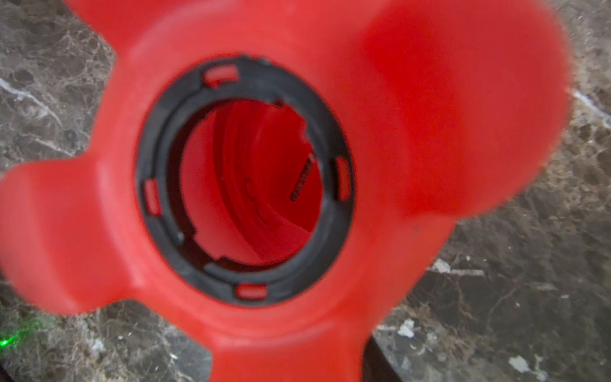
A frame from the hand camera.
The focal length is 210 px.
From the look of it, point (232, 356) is 4.5cm from the camera.
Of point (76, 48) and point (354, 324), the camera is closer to point (354, 324).
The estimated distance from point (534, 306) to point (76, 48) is 33.3cm.
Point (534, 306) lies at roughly 12.2cm from the camera.
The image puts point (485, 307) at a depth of 12.4cm.
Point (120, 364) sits 13.3cm from the camera.
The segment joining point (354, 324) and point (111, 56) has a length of 21.1cm.
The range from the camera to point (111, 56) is 14.9cm.
